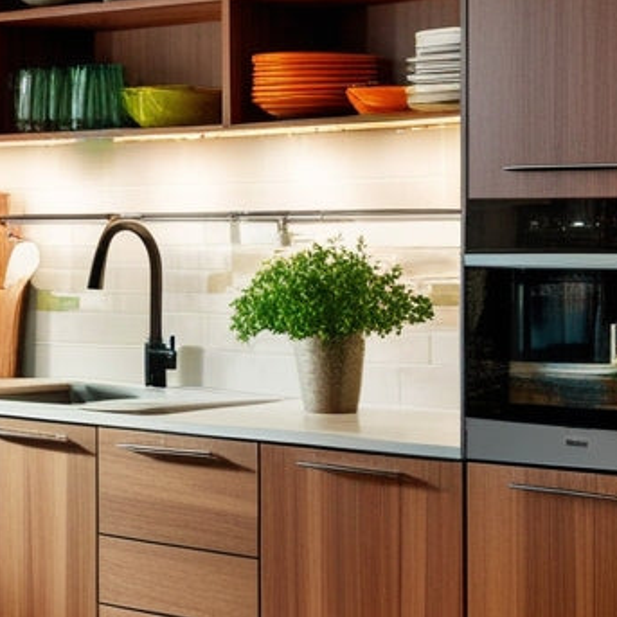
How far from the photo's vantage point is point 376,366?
454cm

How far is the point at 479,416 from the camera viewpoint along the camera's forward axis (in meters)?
3.58

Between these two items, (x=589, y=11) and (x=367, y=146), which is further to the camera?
(x=367, y=146)

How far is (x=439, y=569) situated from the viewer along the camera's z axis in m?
3.61

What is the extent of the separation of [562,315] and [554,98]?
1.30ft

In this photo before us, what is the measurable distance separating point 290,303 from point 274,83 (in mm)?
580

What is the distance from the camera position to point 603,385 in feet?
11.3

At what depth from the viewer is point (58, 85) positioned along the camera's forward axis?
488 centimetres

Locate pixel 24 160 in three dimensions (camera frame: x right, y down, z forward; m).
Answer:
(-0.80, -0.41, 5.32)

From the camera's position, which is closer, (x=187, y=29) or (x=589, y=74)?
(x=589, y=74)

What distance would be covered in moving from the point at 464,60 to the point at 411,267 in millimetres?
931

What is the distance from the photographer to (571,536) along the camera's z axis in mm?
3451

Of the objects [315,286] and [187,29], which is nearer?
[315,286]

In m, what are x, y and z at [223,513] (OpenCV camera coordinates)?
(-0.17, 0.42, 3.92)

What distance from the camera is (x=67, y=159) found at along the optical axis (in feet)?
17.1

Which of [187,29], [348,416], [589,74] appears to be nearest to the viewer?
[589,74]

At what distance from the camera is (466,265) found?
3613mm

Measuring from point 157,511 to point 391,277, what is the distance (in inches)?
28.7

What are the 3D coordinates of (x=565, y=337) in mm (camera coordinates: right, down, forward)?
(467, 53, 3507)

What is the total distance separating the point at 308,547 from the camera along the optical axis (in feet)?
12.4

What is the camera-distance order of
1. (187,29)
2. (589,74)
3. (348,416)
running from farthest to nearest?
1. (187,29)
2. (348,416)
3. (589,74)

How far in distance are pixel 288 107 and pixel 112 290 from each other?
39.4 inches

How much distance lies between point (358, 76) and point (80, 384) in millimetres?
1177
